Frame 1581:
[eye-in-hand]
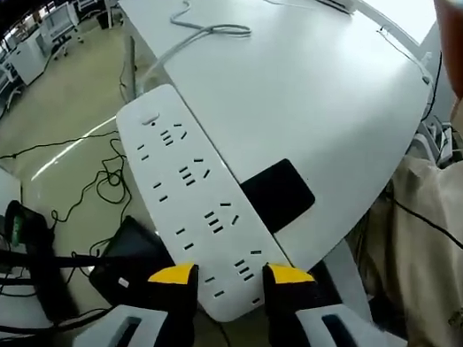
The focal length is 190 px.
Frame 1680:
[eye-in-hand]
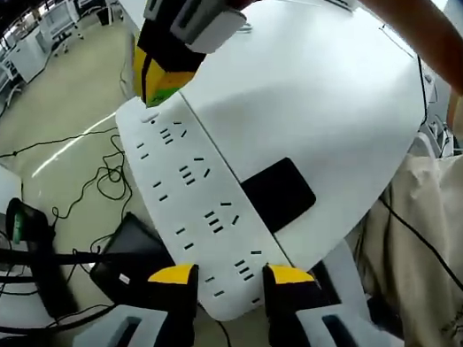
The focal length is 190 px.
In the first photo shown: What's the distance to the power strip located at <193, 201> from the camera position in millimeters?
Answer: around 136 mm
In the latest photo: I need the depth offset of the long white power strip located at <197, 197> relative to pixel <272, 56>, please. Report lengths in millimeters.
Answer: around -96 mm
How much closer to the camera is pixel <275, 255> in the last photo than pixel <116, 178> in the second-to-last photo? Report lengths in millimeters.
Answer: 768 mm
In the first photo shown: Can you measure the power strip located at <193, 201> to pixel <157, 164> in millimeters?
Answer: around 45 mm
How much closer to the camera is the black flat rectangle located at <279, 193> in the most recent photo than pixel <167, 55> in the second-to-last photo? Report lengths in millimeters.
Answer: 70 mm
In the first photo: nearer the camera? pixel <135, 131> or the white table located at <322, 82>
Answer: pixel <135, 131>
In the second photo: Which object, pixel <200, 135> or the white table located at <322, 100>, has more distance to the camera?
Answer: the white table located at <322, 100>
